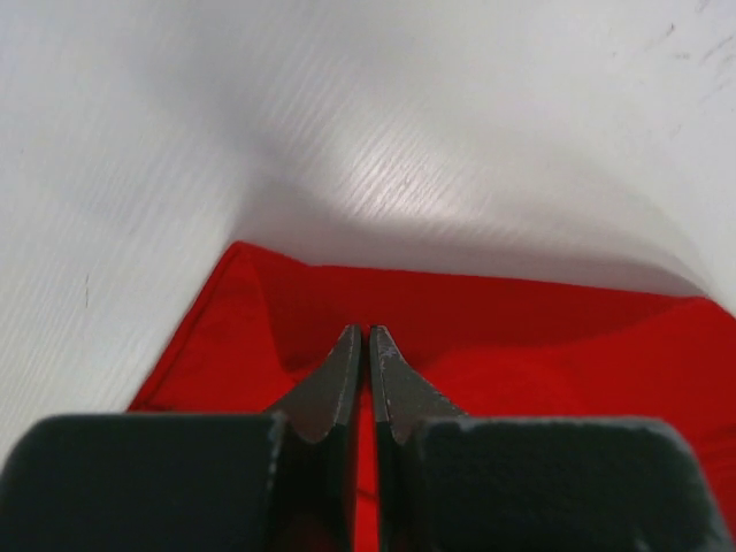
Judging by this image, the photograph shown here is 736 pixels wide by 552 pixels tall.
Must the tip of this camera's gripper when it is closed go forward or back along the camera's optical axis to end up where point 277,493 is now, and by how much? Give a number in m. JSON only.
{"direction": "back", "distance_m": 0.117}

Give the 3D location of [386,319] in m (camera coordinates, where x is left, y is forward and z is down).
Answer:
(-0.008, 0.216, 0.017)

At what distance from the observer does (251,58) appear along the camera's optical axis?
161 mm

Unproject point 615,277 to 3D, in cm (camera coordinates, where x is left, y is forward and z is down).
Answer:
(-12.6, 23.2, -0.3)

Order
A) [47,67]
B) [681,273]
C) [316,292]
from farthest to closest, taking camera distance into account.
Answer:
[681,273] → [316,292] → [47,67]

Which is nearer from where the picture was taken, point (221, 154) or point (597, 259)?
point (221, 154)

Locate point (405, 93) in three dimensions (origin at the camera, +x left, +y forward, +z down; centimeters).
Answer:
(-1.3, 17.5, -7.4)

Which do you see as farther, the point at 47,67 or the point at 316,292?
the point at 316,292

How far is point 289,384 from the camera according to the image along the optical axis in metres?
0.22

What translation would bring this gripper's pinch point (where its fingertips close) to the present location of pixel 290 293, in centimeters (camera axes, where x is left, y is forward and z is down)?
(3.4, 5.2, -1.2)

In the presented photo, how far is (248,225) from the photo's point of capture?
19.0 centimetres

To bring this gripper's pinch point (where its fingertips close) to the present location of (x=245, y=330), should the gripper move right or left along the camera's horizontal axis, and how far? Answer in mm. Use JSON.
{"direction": "left", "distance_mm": 56}

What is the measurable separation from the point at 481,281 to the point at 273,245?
0.10 meters

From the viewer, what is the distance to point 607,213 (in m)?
0.21

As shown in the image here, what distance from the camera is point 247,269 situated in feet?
0.64

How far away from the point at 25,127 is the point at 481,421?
195 mm

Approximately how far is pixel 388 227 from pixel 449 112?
5.3cm

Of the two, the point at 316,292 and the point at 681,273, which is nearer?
the point at 316,292

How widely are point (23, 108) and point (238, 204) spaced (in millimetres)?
79

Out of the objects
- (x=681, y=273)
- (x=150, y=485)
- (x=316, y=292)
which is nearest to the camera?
(x=150, y=485)

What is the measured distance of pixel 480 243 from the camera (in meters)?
0.21

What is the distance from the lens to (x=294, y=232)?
0.19 meters

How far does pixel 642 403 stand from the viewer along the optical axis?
27.4 centimetres

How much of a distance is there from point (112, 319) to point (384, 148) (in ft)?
0.46

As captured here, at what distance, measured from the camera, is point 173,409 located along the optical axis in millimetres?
221

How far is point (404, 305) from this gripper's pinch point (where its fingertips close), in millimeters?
68

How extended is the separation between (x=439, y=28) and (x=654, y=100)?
0.333 ft
